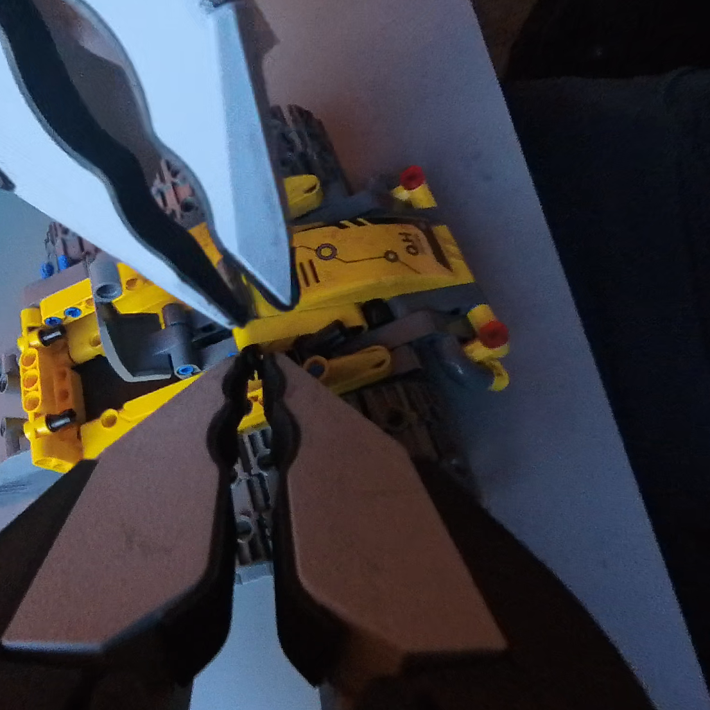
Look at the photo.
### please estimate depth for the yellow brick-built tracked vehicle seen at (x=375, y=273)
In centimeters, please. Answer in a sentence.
From the lens, the yellow brick-built tracked vehicle seen at (x=375, y=273) is about 15.8cm away.

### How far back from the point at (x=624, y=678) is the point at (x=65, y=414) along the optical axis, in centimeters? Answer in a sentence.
The front-to-back separation from the point at (x=624, y=678) back to the point at (x=65, y=414) is 8.4cm.

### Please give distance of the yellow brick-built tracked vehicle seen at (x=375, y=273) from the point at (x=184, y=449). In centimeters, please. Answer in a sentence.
The real-world distance between the yellow brick-built tracked vehicle seen at (x=375, y=273) and the point at (x=184, y=449) is approximately 8.6cm.

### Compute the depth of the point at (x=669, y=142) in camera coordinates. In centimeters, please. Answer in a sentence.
The z-distance from the camera to the point at (x=669, y=142) is 30.2cm.

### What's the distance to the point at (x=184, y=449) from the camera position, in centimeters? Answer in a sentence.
The estimated depth of the point at (x=184, y=449) from the camera is 9.1cm.

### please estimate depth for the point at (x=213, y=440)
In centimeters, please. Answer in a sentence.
The distance from the camera to the point at (x=213, y=440) is 9.5cm.

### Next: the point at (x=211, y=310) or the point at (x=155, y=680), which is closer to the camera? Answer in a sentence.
Weighing the point at (x=211, y=310) against the point at (x=155, y=680) for camera distance, the nearer is the point at (x=155, y=680).

